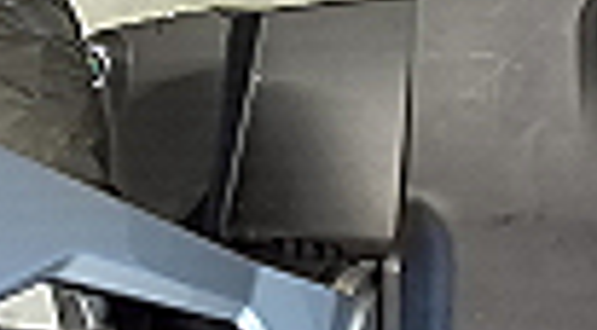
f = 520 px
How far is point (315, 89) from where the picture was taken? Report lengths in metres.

0.510m.

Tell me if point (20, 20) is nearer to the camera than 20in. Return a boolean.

True

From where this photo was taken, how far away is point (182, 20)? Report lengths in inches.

21.8in.

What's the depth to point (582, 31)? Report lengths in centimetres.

35.8cm.

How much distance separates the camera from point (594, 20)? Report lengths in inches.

13.9in.

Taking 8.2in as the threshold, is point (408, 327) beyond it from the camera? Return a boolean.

True

